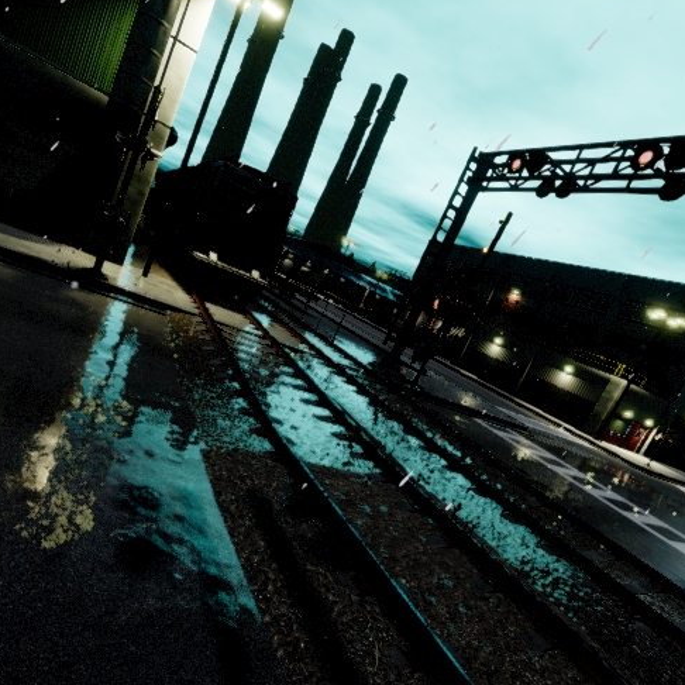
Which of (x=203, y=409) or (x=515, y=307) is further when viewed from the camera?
(x=515, y=307)

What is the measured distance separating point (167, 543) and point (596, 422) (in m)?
37.3

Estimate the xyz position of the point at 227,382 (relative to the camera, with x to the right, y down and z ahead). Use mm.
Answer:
(-2236, 802, 8662)

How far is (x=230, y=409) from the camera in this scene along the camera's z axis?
24.5 ft

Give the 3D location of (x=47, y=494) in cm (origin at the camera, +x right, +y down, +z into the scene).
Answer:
(-260, 134, 383)

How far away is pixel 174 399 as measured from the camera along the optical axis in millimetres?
7107

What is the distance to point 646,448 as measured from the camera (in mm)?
38500

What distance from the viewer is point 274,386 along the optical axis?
9.89 meters

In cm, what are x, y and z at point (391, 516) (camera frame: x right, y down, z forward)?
(67, 242, 612)

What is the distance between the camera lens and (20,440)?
439 centimetres

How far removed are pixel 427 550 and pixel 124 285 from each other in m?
11.2

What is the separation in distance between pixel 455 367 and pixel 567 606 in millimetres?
41601

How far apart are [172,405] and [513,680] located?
18.1 ft

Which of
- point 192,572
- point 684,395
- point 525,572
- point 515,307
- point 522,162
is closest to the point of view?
point 192,572

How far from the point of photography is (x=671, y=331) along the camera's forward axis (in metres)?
40.1

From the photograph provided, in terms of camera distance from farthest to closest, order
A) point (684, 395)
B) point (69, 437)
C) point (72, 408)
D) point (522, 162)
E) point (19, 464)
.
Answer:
point (684, 395) > point (522, 162) > point (72, 408) > point (69, 437) > point (19, 464)

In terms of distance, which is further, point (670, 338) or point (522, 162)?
point (670, 338)

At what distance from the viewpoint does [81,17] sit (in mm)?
13833

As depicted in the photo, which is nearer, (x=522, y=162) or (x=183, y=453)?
(x=183, y=453)

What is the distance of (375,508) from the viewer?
243 inches

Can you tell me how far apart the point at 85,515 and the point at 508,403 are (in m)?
33.9

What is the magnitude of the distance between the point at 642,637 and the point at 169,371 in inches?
324

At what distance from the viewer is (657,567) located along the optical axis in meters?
9.73
